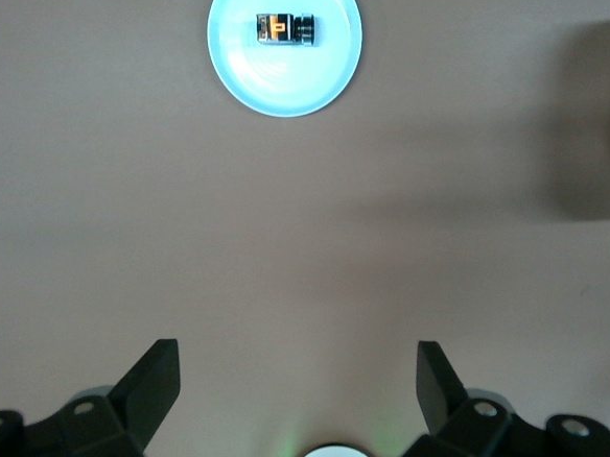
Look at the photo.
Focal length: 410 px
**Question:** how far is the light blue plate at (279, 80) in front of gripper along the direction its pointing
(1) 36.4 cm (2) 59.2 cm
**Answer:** (1) 36.4 cm

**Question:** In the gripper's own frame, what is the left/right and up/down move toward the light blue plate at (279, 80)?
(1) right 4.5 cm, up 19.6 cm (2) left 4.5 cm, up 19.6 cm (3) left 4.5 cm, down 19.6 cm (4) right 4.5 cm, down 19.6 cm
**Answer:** (2) left 4.5 cm, up 19.6 cm

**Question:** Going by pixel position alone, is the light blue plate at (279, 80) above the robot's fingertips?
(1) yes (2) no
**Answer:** (1) yes

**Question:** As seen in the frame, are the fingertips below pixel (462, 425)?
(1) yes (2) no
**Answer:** (2) no

